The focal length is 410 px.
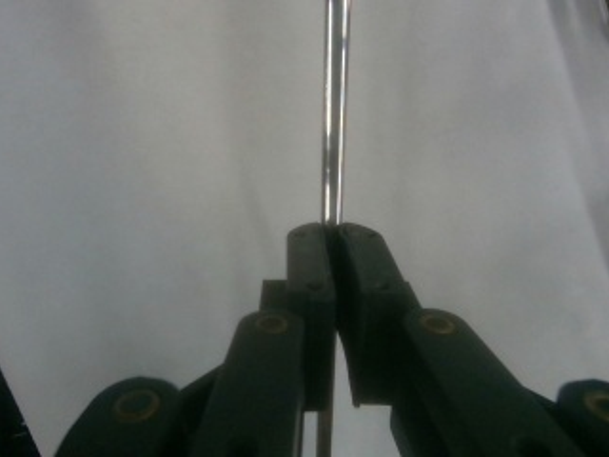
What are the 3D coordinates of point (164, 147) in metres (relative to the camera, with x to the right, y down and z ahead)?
(-0.052, -0.030, 0.152)

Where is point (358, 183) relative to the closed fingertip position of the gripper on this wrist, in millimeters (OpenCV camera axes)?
(15, -26, 50)

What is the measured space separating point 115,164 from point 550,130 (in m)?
0.173

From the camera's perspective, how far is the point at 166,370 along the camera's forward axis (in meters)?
0.157

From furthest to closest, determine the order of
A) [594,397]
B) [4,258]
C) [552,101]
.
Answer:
[552,101] → [4,258] → [594,397]

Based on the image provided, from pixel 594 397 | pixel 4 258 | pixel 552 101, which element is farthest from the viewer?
pixel 552 101

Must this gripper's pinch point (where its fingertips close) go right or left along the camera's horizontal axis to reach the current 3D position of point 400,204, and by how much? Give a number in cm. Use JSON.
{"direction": "right", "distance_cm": 3.2}

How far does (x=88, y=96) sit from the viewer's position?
0.147 m

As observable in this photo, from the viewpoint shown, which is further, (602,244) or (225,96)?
(602,244)

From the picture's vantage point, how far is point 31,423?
0.497ft

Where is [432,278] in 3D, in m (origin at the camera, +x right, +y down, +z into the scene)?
(0.052, 0.020, 0.169)

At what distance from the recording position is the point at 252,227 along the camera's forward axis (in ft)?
0.519

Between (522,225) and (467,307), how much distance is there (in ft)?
0.134

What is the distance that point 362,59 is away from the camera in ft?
0.524

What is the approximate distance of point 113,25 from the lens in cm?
14.7

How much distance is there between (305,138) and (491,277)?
95mm

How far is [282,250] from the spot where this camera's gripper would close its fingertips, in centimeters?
5.0

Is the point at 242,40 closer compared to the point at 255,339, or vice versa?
the point at 255,339

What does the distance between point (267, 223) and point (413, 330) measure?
97mm

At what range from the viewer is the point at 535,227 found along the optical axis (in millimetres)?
173

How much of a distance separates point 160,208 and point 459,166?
0.118 metres

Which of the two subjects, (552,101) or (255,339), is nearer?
(255,339)

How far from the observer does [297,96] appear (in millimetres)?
157

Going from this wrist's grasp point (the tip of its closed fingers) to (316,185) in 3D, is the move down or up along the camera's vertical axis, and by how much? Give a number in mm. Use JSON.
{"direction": "up", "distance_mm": 25}

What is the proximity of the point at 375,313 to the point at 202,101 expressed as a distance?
11.1 centimetres

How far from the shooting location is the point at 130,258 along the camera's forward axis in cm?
15.3

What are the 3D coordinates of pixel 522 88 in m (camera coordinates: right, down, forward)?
(0.088, -0.057, 0.169)
